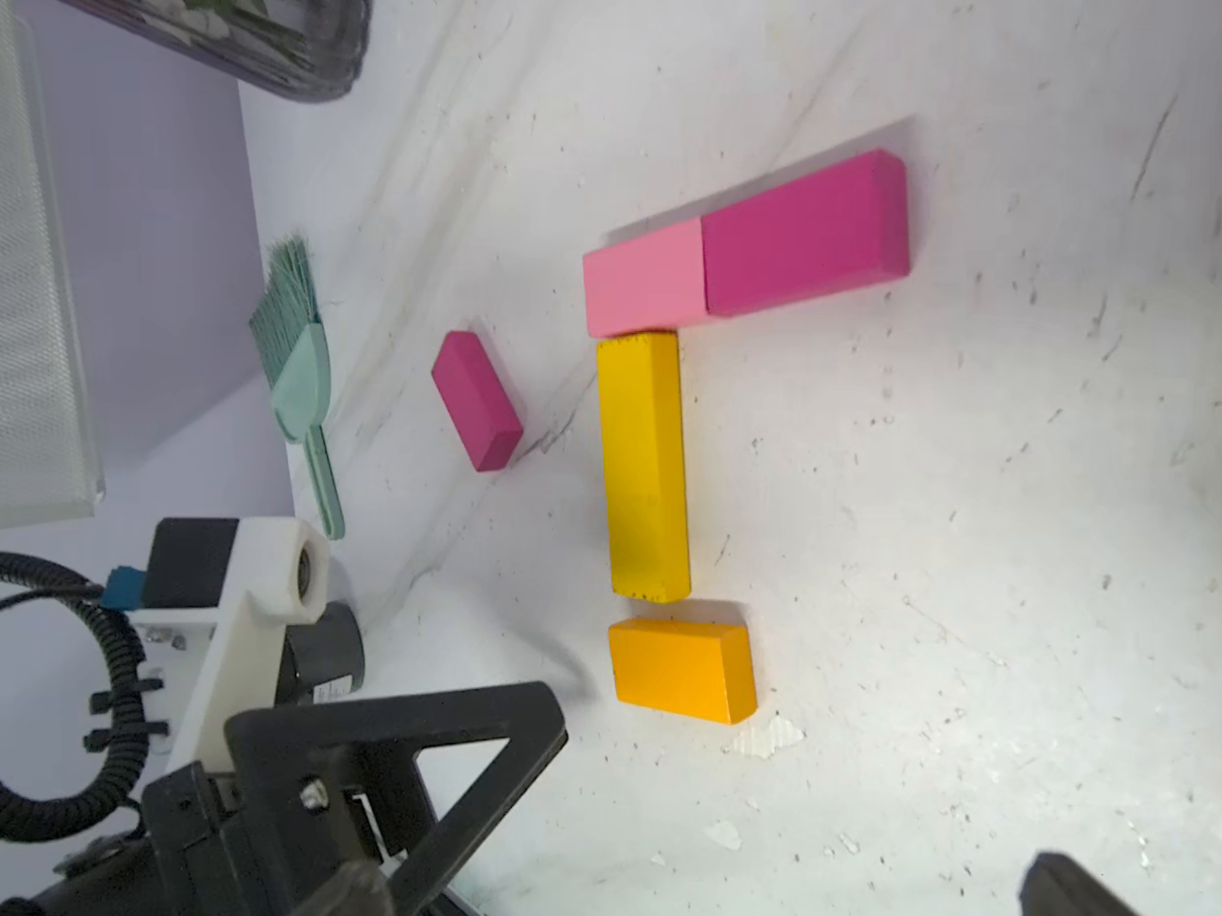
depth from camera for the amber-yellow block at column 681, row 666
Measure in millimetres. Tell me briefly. 239 mm or so.
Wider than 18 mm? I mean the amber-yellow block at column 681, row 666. yes
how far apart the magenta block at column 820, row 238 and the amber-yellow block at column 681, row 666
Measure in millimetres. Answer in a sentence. It comes to 139 mm.
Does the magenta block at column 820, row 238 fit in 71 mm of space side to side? yes
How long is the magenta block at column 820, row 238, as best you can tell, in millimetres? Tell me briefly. 62 mm end to end.
